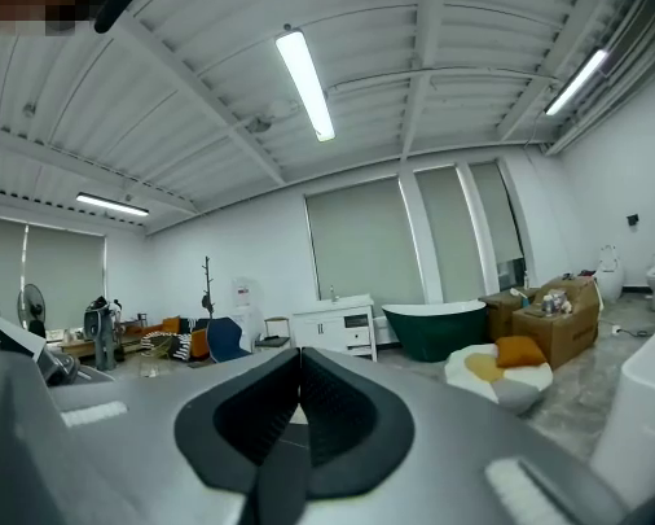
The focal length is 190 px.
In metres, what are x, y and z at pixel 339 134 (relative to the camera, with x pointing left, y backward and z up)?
(-0.200, -2.285, 1.663)

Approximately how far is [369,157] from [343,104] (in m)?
1.03

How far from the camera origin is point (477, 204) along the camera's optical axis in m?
2.68

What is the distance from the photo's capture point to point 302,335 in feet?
8.16

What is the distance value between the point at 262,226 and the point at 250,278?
919 millimetres

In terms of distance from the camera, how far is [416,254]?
2928 mm

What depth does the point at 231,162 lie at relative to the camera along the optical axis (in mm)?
2340

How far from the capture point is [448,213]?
9.379 feet

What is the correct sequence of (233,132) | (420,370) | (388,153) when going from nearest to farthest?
1. (233,132)
2. (420,370)
3. (388,153)

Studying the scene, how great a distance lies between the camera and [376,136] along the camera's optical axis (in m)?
2.44

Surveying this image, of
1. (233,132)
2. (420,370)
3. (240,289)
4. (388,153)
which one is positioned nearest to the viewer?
(233,132)

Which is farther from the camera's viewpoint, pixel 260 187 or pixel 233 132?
pixel 260 187

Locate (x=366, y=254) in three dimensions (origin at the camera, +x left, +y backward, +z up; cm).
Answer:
(-60.9, -302.6, 11.8)

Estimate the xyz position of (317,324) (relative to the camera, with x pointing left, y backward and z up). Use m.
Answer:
(0.114, -2.462, -0.796)

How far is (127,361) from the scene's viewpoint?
223.8 cm

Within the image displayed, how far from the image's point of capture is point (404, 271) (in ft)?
9.65

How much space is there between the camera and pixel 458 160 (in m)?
2.76

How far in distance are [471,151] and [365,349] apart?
354.3 centimetres

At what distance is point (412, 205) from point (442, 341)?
1938 millimetres

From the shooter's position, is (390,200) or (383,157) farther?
(390,200)

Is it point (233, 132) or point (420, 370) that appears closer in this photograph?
point (233, 132)

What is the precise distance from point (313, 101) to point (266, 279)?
258.7 cm

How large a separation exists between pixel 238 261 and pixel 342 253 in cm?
179.3
